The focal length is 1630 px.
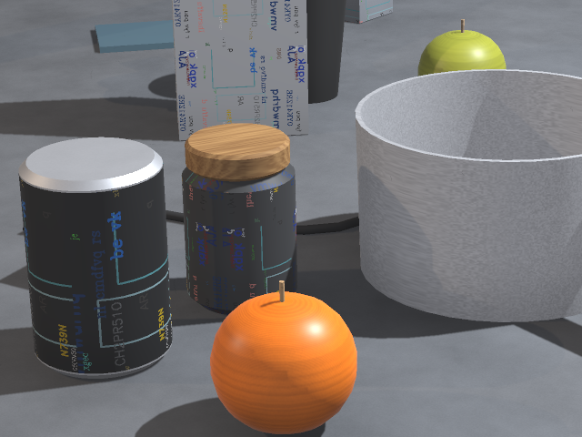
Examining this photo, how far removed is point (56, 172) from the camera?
32.18 inches

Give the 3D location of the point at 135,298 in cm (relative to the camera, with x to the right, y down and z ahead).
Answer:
(-8.0, 4.1, 83.3)

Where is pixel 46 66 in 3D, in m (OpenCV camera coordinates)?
(-0.207, -0.128, 1.379)

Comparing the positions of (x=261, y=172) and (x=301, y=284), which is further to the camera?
(x=301, y=284)

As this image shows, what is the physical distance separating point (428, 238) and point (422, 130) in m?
0.140

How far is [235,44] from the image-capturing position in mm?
1169

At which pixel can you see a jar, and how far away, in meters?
[238, 215], 0.885 meters

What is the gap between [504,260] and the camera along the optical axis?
884 millimetres

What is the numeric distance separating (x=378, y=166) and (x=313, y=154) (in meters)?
0.255

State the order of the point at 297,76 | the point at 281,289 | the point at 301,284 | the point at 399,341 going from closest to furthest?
the point at 281,289 < the point at 399,341 < the point at 301,284 < the point at 297,76

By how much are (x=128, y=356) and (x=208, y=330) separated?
68 millimetres

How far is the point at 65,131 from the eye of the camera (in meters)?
1.219

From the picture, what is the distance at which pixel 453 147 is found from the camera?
3.381 feet

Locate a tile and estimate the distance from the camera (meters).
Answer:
(135, 36), 1.440 meters

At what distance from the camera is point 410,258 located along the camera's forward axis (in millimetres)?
908

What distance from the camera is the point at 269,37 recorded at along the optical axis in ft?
3.837

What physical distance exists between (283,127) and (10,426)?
1.473 ft

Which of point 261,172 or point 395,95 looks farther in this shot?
point 395,95

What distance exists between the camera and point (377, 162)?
908 mm
